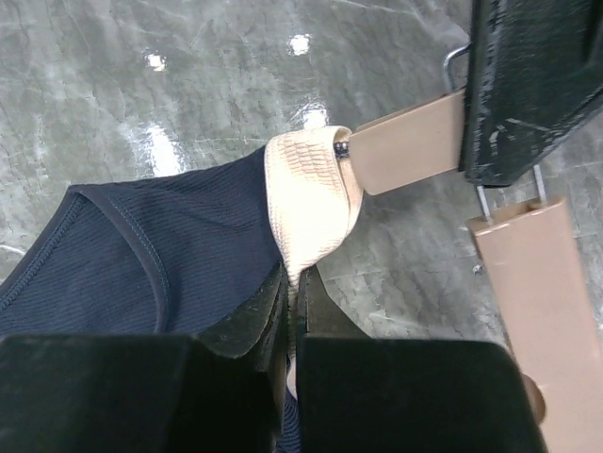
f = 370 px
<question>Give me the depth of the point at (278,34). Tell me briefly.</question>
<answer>In camera coordinates, the point at (278,34) has a depth of 18.2cm.</answer>
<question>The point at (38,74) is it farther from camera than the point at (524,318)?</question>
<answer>Yes</answer>
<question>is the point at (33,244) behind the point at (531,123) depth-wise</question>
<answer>Yes</answer>
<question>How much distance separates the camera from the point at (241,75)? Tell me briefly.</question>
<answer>The range from the camera to the point at (241,75) is 18.0cm.</answer>
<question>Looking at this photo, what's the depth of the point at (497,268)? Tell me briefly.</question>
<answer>The point at (497,268) appears at a camera distance of 11.7cm.</answer>
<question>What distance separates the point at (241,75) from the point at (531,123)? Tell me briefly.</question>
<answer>The direct distance between the point at (241,75) and the point at (531,123) works out to 13.4cm.</answer>
